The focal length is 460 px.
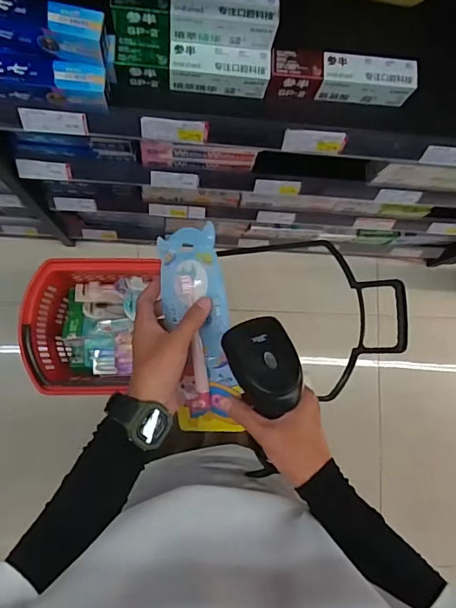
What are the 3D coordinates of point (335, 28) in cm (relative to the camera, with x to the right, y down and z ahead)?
(24.7, -63.1, 104.8)

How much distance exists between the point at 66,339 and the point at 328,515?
33.87 inches

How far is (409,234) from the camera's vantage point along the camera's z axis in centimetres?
130.5

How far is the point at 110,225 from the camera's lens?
1255 mm

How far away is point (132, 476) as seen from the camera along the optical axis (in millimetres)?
440

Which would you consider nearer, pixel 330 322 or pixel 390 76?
pixel 390 76

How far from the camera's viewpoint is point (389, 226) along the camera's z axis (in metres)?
1.17

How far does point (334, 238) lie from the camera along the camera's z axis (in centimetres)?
129.1

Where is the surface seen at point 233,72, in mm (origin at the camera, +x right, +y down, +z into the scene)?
(9, -338, 669)

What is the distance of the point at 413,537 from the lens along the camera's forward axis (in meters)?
1.49

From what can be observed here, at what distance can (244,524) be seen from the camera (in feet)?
1.28

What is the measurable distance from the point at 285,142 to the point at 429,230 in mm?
620

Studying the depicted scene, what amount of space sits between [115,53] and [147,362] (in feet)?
1.51

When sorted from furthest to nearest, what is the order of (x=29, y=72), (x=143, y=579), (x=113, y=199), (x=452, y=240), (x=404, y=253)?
(x=404, y=253) → (x=452, y=240) → (x=113, y=199) → (x=29, y=72) → (x=143, y=579)

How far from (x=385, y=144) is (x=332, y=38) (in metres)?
0.48

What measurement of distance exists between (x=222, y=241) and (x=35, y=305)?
1.736 feet

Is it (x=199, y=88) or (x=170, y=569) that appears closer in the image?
(x=170, y=569)

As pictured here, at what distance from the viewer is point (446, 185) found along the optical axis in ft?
2.98

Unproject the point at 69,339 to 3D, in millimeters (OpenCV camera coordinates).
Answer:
(-389, 86, 1119)

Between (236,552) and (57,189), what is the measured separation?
0.88m

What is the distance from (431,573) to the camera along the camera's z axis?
40.0 centimetres

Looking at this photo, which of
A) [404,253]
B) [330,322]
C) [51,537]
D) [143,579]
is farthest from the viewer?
[330,322]

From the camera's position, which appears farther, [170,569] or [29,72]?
[29,72]
